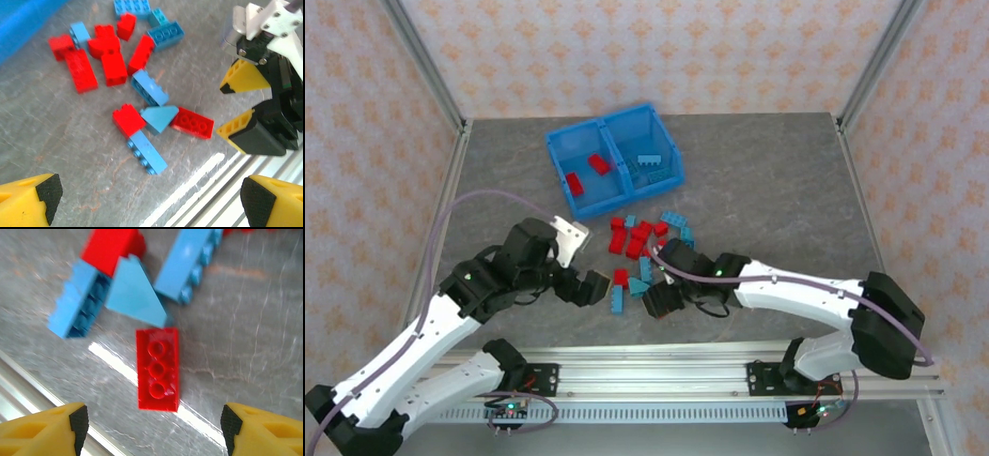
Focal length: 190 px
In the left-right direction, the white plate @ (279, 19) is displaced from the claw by 3.3 inches right.
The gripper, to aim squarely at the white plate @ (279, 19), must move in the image up.
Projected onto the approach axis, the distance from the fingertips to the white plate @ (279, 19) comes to 2.7 inches.
